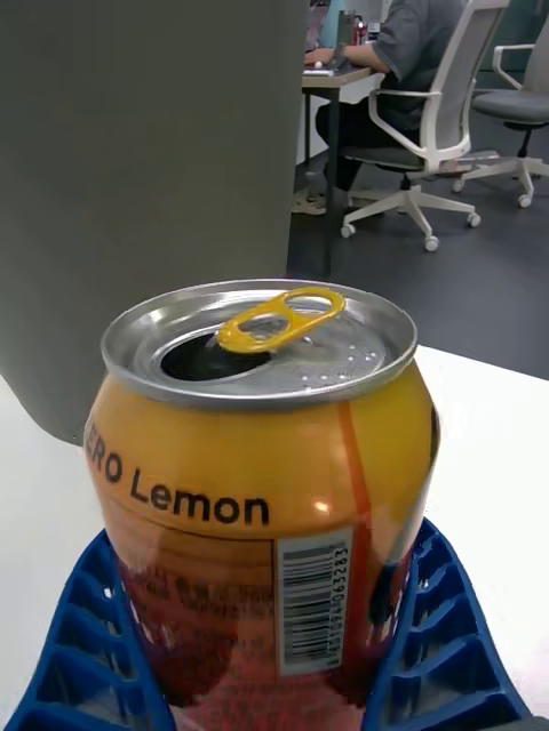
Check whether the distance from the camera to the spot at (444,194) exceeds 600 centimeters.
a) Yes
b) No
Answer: b
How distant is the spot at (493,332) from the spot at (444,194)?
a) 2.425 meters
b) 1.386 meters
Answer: b
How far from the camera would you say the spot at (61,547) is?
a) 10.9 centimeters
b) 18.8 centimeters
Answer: b
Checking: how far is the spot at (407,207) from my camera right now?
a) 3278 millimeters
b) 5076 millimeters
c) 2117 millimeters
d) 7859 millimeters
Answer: c
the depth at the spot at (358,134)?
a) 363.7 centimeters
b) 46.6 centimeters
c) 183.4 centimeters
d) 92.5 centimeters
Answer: c
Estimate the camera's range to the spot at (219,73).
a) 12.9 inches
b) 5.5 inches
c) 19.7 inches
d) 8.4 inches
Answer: b
